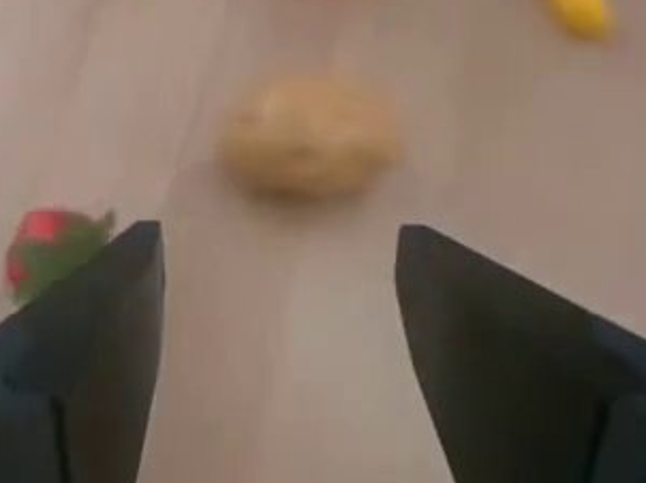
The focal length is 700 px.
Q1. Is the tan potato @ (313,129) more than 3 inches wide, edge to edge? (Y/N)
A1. N

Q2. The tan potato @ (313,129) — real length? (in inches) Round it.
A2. approximately 2 inches

